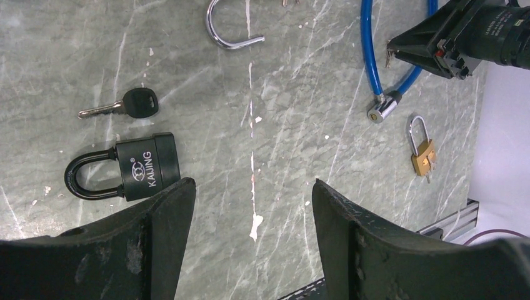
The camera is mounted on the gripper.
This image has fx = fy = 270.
Q: Which of the key seen at column 137, row 105 or the black padlock would a wiper moving downward from the image's top border reach sooner?
A: the key
Q: Would the key seen at column 137, row 105 survive a crop that discards the right half of the image?
A: yes
Q: Suppose you trimmed away the right half of the picture. Would most of the black padlock remain?
A: yes
Q: Between saying the key seen at column 137, row 105 is on the photo's right and saying it is on the photo's left, which is accurate, the second or the first?
A: the second
Q: If the black padlock were pushed sideways toward the image's nearest edge, would it go right or left?
A: left
